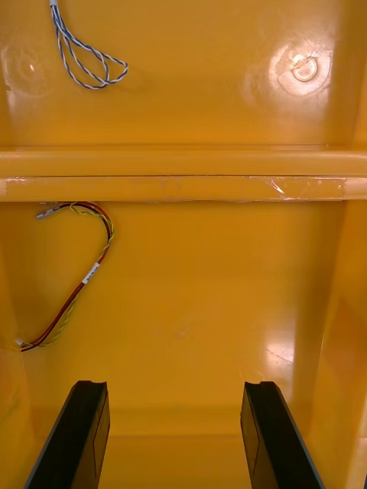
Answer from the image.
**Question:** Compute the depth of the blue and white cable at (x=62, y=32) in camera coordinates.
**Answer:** Depth: 21.6 centimeters.

